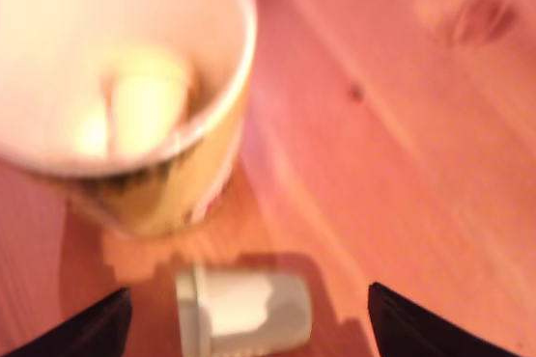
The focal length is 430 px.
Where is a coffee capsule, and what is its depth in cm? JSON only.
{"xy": [242, 316], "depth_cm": 14.0}
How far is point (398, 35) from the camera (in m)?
0.210
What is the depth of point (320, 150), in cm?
19.0
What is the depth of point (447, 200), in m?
0.181
